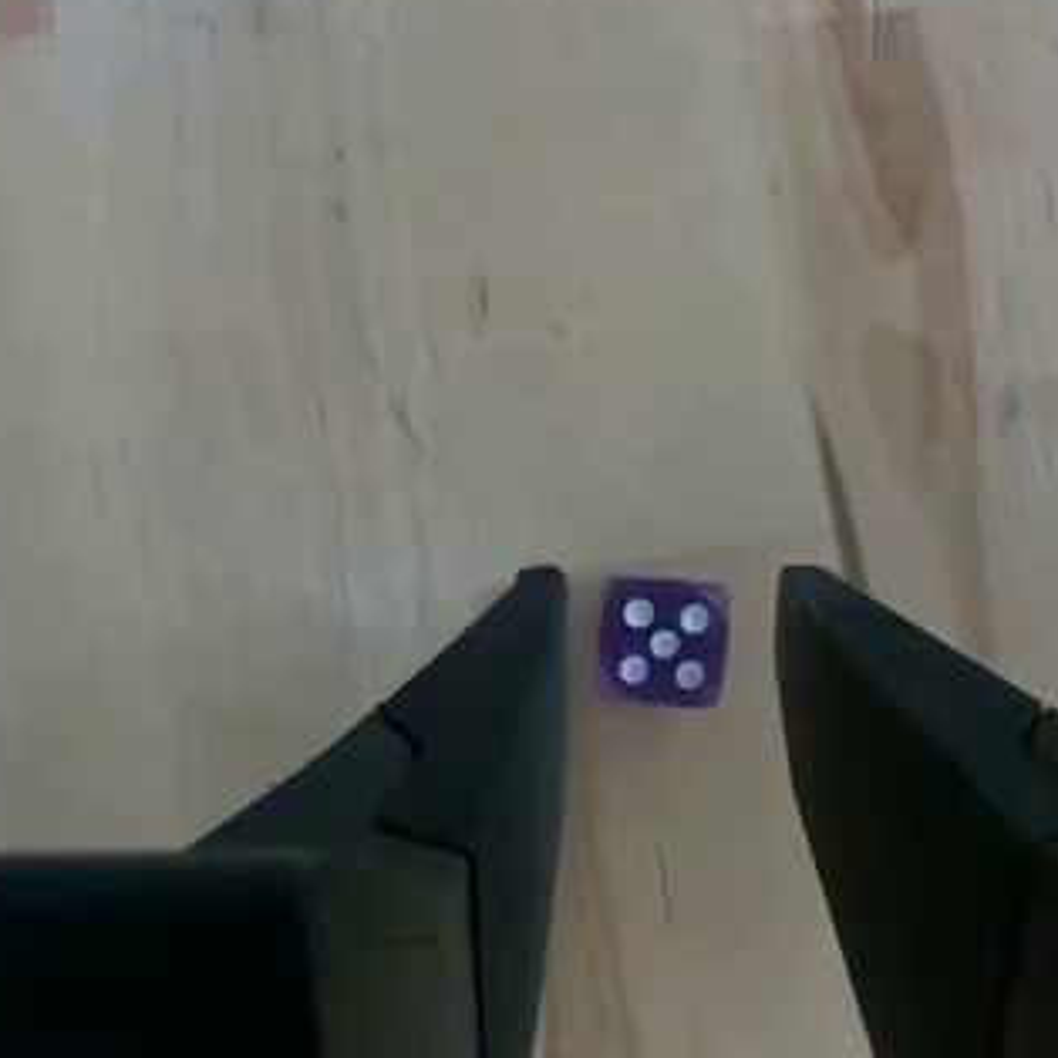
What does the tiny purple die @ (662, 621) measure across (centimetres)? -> 1.4 cm
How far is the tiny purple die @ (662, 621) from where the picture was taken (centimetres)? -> 12.4 cm
